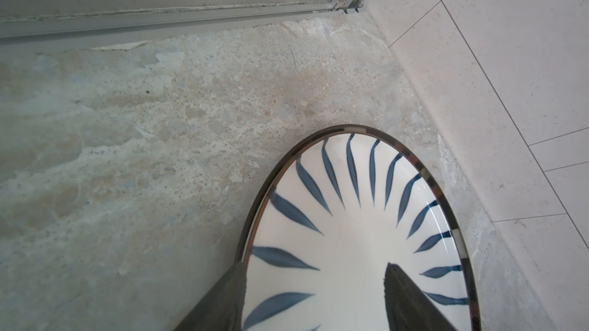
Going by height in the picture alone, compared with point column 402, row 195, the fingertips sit lower.
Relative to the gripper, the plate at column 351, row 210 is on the right.
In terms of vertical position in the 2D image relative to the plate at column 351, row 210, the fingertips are further down.
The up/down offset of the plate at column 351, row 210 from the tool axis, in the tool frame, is 31 mm down.
